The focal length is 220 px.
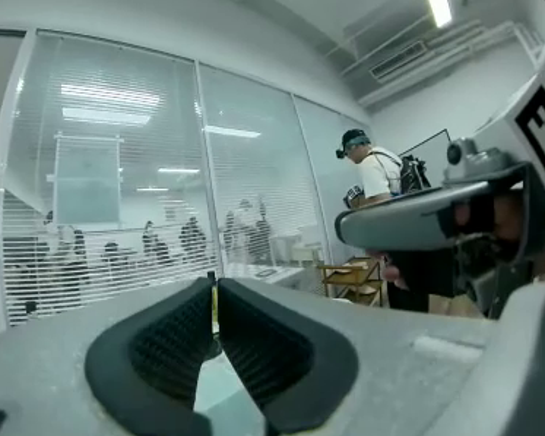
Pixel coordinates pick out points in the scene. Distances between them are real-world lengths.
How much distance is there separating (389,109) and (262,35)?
2540 millimetres

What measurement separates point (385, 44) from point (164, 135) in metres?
3.130

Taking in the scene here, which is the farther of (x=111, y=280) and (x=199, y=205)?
(x=199, y=205)

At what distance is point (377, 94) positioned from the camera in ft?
10.230

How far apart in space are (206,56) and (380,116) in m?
3.201

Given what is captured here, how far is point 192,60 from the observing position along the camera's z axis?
118.9 cm

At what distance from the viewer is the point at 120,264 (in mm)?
860

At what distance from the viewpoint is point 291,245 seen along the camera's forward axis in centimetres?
166.3

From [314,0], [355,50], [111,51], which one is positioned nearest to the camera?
[111,51]

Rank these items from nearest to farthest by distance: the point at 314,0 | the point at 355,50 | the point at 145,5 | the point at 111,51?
the point at 111,51 → the point at 145,5 → the point at 314,0 → the point at 355,50

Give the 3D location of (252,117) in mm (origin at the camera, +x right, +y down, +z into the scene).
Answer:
(-129, -735, 1523)

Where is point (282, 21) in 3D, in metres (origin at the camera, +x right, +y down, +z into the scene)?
(0.246, -2.187, 1.950)

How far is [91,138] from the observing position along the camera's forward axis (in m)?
0.767

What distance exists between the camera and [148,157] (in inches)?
38.28

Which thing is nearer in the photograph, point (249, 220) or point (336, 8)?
point (249, 220)

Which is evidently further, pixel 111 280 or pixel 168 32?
pixel 168 32

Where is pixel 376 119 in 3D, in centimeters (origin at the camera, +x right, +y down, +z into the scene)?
(182.3, -157.2, 349.6)

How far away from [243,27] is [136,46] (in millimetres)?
1206

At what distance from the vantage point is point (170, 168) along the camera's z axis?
1056 mm

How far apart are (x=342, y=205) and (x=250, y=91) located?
1.433 metres

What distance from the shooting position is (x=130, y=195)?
90.7 cm

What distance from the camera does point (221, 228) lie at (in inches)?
48.71

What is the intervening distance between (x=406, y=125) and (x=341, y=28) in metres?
1.802
